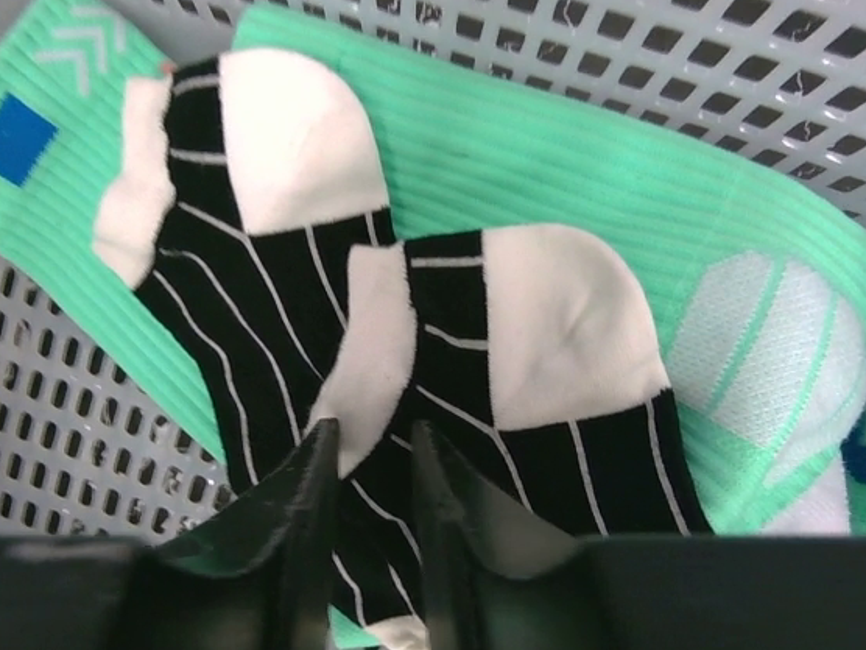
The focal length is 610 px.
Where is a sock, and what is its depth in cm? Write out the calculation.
Pixel: (522, 340)
Opposite edges: (329, 379), (667, 379)
Apparent size = 667 − 329 = 338 px
Actual size ≈ 8.1 cm
Depth = focal length × actual size ÷ apparent size = 610 × 8.1 ÷ 338 = 14.6 cm
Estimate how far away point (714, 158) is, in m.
0.143
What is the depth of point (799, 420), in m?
0.126
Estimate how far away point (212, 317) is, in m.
0.184
